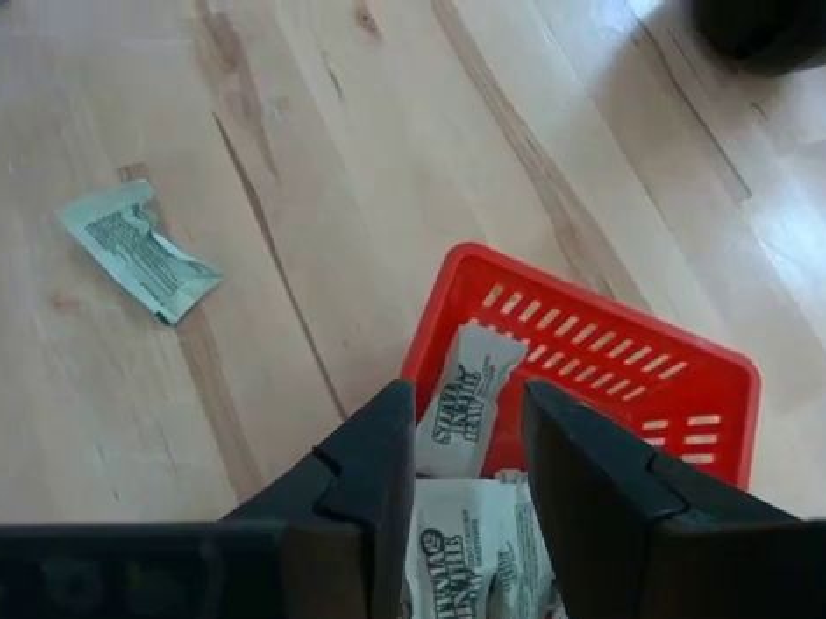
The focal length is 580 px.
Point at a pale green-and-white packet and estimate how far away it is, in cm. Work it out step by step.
Location: (167, 277)
Edge pixels: (95, 192), (197, 301)
Span in the image = √((197 − 95)² + (301 − 192)²) = 149 px
True span ≈ 5.8 cm
Depth = focal length × true span / span in the image = 580 × 5.8 / 149 = 22.6 cm
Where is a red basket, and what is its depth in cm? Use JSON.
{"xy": [653, 376], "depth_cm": 20.6}
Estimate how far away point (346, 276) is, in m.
0.228
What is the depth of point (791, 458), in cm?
24.2
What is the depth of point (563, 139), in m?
0.271
